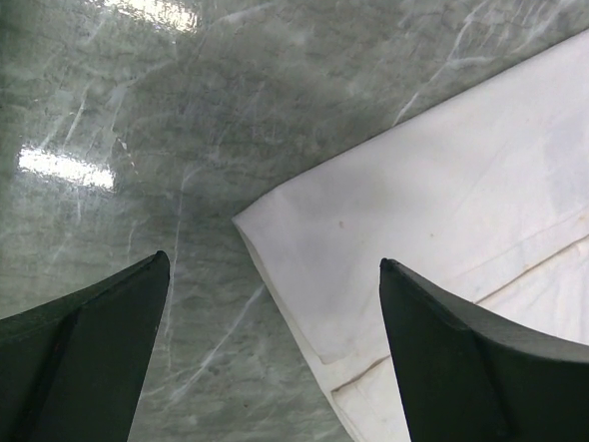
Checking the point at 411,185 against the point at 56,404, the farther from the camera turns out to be the point at 411,185.
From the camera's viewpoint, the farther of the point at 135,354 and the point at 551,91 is the point at 551,91.
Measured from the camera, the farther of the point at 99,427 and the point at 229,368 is the point at 229,368.
